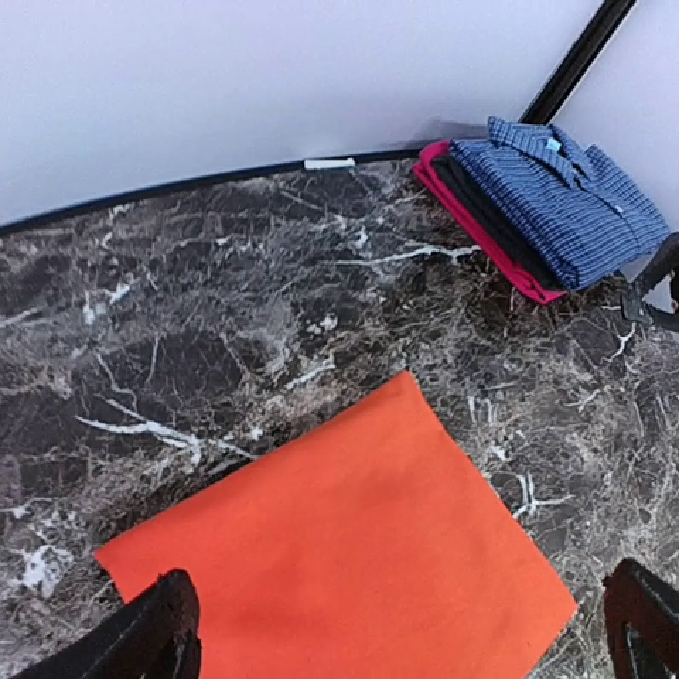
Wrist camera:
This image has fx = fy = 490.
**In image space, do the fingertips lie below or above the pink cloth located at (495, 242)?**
below

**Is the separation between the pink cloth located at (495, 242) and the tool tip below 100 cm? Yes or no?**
yes

